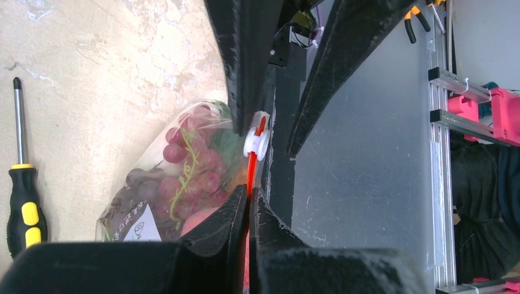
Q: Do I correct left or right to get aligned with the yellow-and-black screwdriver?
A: Left, as far as I can tell.
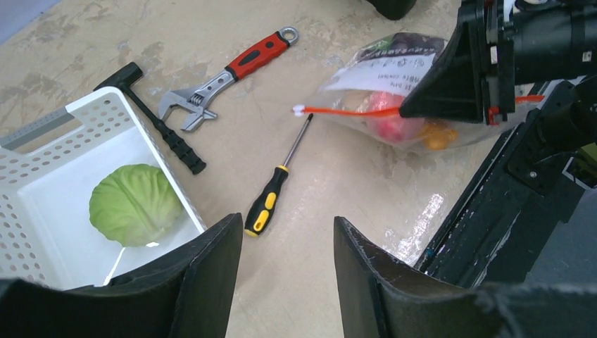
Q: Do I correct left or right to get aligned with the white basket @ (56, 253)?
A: Left, as far as I can tell.
